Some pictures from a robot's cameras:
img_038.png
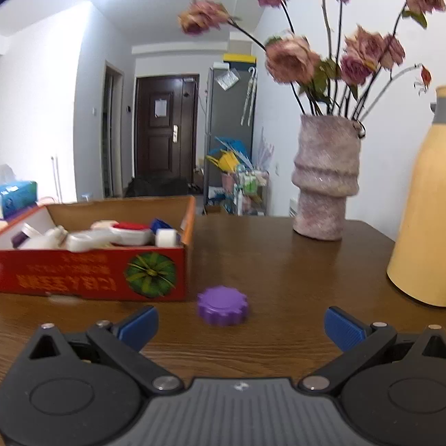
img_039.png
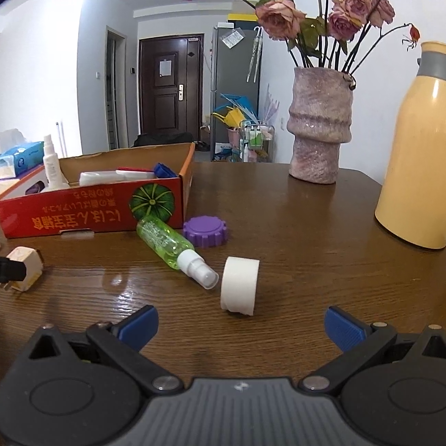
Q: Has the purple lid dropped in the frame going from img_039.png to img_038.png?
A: Yes.
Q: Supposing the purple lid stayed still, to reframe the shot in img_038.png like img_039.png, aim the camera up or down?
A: Down.
